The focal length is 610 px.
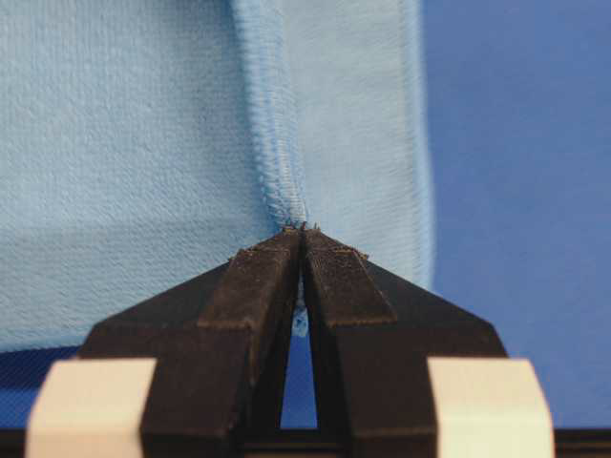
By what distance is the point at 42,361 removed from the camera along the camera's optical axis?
181mm

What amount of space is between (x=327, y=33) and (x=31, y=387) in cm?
13.7

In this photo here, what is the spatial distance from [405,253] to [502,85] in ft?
0.190

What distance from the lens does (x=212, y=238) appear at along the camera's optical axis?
0.585 ft

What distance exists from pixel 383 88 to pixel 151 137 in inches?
2.79

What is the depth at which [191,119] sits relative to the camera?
181 millimetres

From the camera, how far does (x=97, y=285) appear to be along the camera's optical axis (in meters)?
0.176

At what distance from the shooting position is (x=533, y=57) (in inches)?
7.13

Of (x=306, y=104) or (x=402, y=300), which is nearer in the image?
(x=402, y=300)

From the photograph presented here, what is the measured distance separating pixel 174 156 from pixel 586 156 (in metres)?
0.123

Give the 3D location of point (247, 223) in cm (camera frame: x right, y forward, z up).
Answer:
(-1.4, 17.8, 0.0)

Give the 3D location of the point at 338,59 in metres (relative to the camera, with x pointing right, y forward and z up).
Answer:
(0.013, 0.181, 0.049)

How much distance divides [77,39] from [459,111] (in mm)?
115

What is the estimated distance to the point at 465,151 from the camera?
18.0cm

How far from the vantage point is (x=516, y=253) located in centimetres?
17.9

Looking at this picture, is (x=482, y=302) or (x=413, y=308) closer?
(x=413, y=308)

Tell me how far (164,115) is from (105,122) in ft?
0.058

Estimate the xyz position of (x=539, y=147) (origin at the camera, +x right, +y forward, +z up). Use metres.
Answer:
(0.073, 0.181, 0.023)

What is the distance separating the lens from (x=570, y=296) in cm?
17.9

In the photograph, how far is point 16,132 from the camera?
179 millimetres
